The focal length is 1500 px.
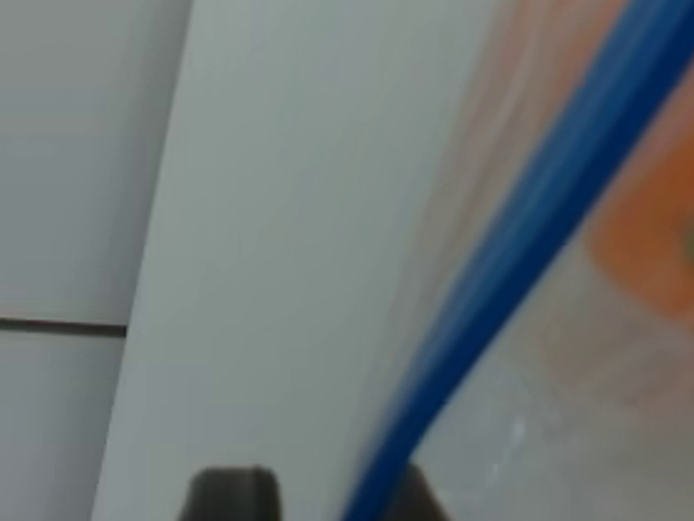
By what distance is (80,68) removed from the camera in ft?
1.096

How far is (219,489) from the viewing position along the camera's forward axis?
118mm

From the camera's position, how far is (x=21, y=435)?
0.349 meters

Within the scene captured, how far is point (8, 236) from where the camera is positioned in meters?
0.338

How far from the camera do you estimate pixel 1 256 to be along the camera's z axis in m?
0.339
